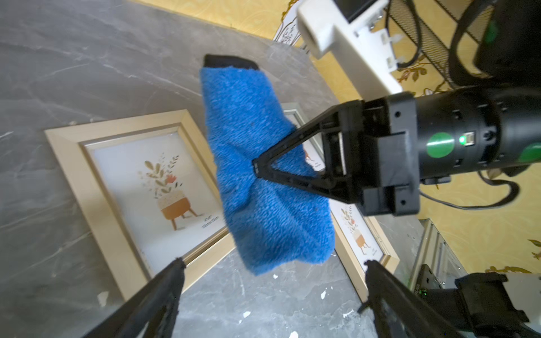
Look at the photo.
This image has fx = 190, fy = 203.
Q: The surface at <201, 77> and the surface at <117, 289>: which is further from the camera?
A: surface at <117, 289>
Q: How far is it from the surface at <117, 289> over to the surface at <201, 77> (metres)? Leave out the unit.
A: 0.190
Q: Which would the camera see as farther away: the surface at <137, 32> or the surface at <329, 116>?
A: surface at <137, 32>
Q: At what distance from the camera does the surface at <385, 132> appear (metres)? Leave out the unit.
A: 0.104
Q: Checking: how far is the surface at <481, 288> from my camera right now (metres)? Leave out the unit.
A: 0.317
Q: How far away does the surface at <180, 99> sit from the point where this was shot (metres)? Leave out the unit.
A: 0.302
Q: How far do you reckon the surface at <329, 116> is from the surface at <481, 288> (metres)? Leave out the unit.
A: 0.431
